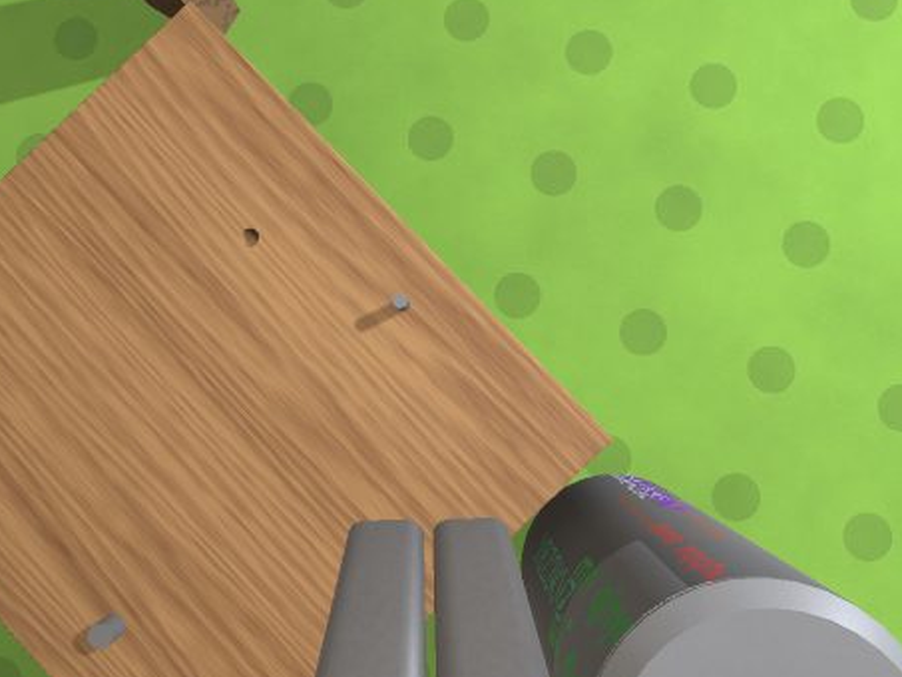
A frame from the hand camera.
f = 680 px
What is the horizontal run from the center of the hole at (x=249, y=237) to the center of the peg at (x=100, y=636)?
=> 12.4 centimetres
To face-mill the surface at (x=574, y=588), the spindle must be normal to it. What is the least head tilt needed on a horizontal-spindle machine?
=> 0°
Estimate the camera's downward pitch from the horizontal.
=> 88°
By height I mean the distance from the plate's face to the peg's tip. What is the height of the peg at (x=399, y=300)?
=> 1.3 centimetres
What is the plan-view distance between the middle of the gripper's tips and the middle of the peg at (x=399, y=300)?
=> 4.3 centimetres
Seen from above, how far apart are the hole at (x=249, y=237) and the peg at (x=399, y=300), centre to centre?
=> 5.1 centimetres
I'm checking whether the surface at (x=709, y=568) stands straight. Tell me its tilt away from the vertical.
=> 0°
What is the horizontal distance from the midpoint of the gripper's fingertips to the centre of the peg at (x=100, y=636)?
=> 11.3 centimetres
